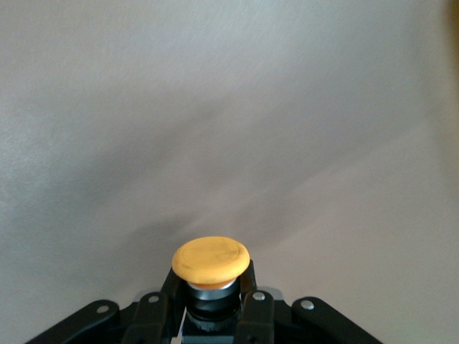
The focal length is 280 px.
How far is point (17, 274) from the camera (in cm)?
21.5
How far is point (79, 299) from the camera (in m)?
0.233
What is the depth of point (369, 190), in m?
0.250
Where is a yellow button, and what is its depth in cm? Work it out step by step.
Position in the image: (208, 261)
Edge pixels: (172, 262), (249, 262)
Span in pixels = 249 − 172 = 77 px
True span ≈ 3.9 cm
Depth = focal length × true span / span in pixels = 280 × 3.9 / 77 = 14.2 cm
